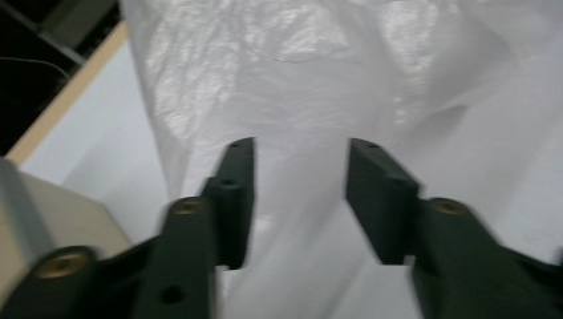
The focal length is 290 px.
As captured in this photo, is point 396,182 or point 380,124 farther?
point 380,124

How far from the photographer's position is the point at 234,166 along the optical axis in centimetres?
9.1

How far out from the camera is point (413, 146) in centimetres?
17.6

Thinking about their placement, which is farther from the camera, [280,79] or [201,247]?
[280,79]

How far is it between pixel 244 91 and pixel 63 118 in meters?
0.28

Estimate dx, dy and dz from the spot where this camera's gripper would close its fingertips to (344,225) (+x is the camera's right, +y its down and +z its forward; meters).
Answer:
(0.028, 0.032, 0.059)

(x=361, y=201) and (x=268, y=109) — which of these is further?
(x=268, y=109)

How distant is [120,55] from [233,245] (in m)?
0.40

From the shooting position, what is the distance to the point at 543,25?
0.17 metres

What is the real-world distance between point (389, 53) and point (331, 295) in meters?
0.17

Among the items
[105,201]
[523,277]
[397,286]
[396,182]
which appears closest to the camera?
[523,277]

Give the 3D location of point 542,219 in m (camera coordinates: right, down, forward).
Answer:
(0.125, 0.029, 0.138)

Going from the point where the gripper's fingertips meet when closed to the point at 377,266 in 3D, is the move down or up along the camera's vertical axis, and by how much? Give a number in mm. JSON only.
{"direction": "down", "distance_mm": 51}

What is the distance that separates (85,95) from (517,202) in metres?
0.46

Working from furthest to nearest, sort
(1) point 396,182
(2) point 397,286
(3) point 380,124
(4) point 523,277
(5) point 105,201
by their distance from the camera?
(5) point 105,201 → (3) point 380,124 → (2) point 397,286 → (1) point 396,182 → (4) point 523,277

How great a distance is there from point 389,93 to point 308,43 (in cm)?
8.6

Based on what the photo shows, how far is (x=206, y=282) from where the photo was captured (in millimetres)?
53

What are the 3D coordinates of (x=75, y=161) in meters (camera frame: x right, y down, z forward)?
(-0.232, 0.002, 0.321)

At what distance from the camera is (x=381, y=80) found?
0.666 ft

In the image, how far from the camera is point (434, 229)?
0.07 m

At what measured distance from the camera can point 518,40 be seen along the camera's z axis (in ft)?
0.58

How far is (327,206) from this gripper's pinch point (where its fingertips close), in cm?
7.4

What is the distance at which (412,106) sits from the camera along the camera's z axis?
186 mm

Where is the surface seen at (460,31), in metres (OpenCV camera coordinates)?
(0.121, -0.087, 0.194)

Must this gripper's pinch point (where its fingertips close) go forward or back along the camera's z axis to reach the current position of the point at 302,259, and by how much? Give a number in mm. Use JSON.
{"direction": "forward", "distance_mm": 61}

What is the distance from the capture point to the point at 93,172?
29.9 centimetres

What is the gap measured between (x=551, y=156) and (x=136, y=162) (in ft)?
1.01
